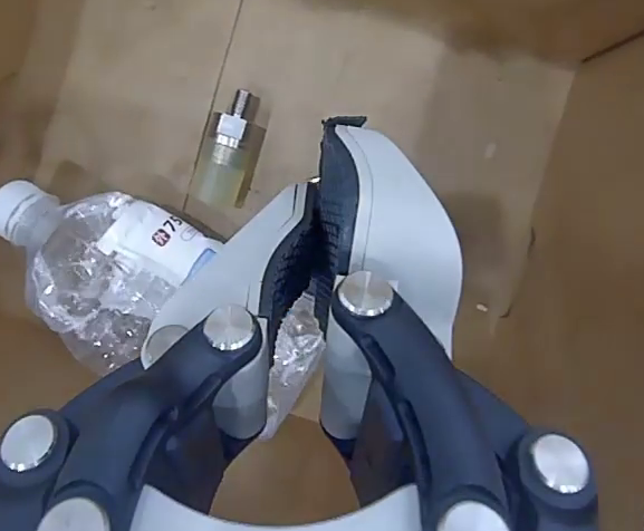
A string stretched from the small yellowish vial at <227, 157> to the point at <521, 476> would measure 22.1 centimeters.
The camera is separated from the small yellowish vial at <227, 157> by 26.9 centimeters.
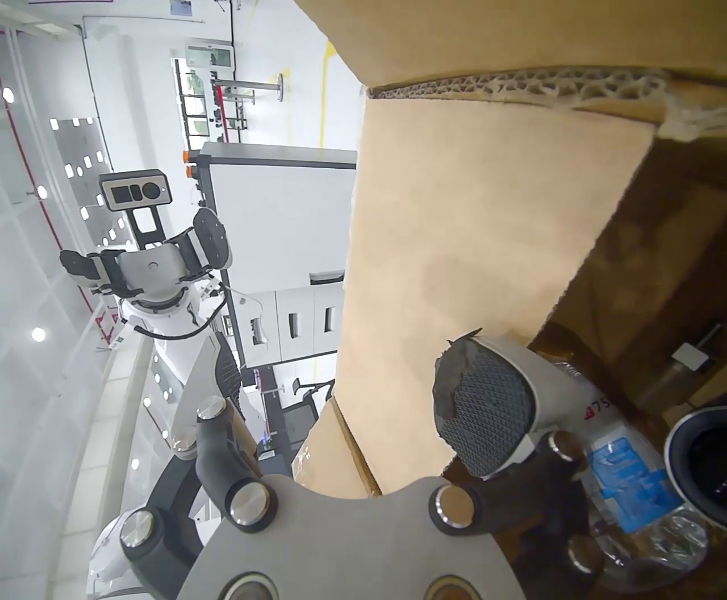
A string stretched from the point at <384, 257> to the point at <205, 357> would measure 9.4 centimeters.
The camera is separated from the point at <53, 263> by 391.0 centimeters.
